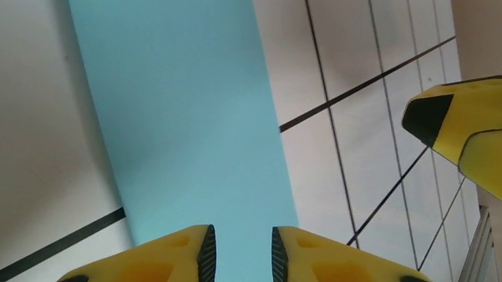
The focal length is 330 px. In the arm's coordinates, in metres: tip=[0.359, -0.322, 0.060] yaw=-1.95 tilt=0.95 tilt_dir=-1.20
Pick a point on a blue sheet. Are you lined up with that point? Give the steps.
Blue sheet: pixel (170, 41)
Going straight down, the gripper lands at: (151, 219)
Gap right in the picture ~ 0.004 m
Gap up in the picture ~ 0.073 m
Picture right, in the arm's axes = (cos(yaw), sin(yaw)) = (cos(-1.95), sin(-1.95)) = (-0.370, -0.929)
Picture up, in the arm's axes = (-sin(yaw), cos(yaw)) = (0.929, -0.370)
Move = gap right * picture right + gap up * picture up = 0.004 * (-0.370, -0.929) + 0.073 * (0.929, -0.370) = (0.066, -0.031) m
Target = tip + move = (0.359, -0.322) + (0.066, -0.031) = (0.425, -0.353) m
Distance to move = sqrt(0.066**2 + (-0.031)**2) = 0.073 m
Lined up (within 0.02 m)? 0.073 >= 0.02, so no
